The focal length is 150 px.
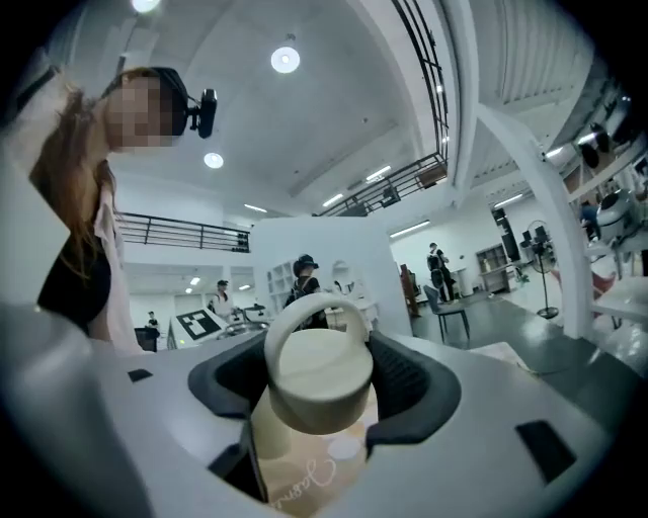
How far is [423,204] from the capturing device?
11.484 ft

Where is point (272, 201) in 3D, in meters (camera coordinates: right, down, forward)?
(-2.399, -2.761, 7.189)

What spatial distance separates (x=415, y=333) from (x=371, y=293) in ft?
3.64

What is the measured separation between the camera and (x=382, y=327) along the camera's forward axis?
2.20 meters

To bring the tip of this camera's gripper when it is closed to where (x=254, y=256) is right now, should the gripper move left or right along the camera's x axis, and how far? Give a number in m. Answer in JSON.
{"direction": "left", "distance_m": 2.028}

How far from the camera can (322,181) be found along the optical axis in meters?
6.78

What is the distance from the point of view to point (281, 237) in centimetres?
383.1

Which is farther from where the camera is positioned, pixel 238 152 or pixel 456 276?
pixel 238 152

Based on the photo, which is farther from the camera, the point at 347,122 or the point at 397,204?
the point at 347,122

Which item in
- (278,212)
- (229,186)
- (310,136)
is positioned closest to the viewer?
(310,136)

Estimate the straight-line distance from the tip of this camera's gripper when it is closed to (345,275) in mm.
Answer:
2624

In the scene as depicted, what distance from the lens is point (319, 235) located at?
311.0 cm

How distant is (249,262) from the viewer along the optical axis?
15.977ft

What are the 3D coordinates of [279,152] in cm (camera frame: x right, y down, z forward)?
(-148.7, -380.9, 481.3)

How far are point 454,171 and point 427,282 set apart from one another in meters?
3.04

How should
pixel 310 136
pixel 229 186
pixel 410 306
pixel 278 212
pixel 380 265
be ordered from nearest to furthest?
pixel 380 265 → pixel 410 306 → pixel 310 136 → pixel 229 186 → pixel 278 212

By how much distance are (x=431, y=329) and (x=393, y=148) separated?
673.2cm

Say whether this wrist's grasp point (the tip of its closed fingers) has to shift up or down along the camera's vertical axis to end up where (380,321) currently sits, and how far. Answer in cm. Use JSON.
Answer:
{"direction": "down", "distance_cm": 96.6}

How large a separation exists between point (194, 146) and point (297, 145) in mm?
3501

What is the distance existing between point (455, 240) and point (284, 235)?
4821 mm

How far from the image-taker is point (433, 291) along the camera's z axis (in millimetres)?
1906

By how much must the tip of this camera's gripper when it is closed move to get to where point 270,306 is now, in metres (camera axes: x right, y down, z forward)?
(-1.272, 1.196, 3.590)

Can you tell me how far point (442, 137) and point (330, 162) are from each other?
4259 mm

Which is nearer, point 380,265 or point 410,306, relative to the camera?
point 380,265

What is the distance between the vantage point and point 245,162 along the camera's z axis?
15.672ft

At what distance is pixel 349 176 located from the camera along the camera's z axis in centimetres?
672.7

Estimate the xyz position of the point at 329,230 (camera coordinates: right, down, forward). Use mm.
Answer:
(168, -534, 2981)
